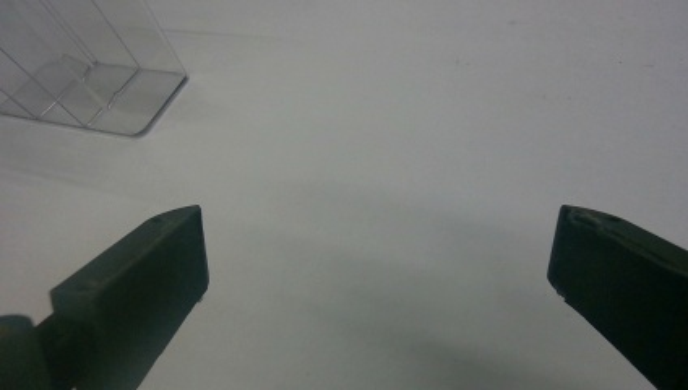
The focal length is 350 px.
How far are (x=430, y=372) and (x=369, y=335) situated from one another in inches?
0.96

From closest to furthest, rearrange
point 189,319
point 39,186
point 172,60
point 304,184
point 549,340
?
point 549,340 → point 189,319 → point 304,184 → point 39,186 → point 172,60

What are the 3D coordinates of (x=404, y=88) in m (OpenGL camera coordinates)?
(0.035, 0.061, -0.202)

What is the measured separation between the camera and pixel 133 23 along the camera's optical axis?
0.213 m

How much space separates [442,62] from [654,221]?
0.132 metres

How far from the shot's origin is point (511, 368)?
0.386 feet

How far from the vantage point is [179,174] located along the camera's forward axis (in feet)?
0.614

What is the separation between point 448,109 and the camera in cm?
18.8

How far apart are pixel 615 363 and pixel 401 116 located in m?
0.136

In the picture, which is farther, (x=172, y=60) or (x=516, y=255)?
(x=172, y=60)

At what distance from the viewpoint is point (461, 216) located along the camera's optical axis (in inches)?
5.97

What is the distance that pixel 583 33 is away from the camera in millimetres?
209

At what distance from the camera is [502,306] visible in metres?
0.129

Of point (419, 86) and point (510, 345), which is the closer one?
point (510, 345)

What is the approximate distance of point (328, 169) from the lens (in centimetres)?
17.5

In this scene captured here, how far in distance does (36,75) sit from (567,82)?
317mm

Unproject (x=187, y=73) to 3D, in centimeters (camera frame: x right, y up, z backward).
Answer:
(-10.6, 8.2, -23.9)

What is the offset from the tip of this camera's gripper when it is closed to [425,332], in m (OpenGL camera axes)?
(0.021, -0.043, -0.015)

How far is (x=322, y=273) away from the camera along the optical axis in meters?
0.145

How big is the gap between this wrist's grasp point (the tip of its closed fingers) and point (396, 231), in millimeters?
43

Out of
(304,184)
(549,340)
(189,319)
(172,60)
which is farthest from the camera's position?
(172,60)

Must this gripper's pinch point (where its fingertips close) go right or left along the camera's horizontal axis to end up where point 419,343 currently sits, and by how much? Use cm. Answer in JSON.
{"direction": "right", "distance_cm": 1.8}

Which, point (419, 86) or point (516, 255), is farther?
point (419, 86)

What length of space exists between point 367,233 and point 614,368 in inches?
3.76

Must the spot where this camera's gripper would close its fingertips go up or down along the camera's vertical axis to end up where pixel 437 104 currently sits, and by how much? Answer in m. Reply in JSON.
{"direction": "up", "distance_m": 0.055}

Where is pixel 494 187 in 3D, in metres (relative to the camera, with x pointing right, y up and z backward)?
(0.067, 0.003, -0.158)

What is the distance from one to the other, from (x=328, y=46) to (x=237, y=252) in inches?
6.00
